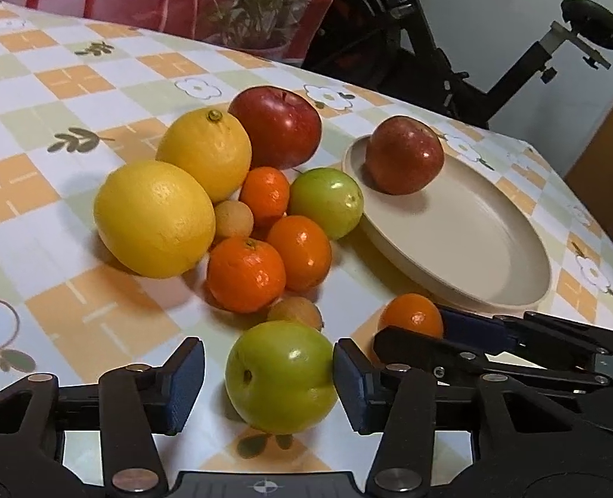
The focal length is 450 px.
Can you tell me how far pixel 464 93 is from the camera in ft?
3.62

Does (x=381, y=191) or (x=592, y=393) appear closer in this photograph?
(x=592, y=393)

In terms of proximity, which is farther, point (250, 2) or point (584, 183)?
point (250, 2)

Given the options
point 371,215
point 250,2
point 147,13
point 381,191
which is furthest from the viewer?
point 250,2

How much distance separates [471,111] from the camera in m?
1.23

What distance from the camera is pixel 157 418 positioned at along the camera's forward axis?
0.10 m

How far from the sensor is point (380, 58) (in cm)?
133.8

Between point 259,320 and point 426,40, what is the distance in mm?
1267

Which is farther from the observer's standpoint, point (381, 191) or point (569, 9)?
point (569, 9)

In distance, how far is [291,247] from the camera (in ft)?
0.77

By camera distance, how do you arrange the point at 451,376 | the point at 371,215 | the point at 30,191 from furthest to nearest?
the point at 371,215, the point at 30,191, the point at 451,376

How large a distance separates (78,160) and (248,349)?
18.8cm

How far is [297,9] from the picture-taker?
1.19m

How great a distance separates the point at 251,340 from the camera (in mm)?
156

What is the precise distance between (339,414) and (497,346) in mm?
91

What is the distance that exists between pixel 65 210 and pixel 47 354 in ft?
0.31

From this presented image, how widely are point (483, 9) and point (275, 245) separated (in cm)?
149.8

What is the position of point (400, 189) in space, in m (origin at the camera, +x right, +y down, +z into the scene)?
(0.074, -0.046, 0.346)

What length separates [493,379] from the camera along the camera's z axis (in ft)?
0.34

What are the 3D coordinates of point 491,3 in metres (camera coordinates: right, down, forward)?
(0.658, -0.837, 1.282)

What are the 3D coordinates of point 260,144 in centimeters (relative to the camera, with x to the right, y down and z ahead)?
(-3.0, -6.8, 28.6)

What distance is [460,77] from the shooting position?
105.2cm

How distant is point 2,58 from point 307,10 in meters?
1.09
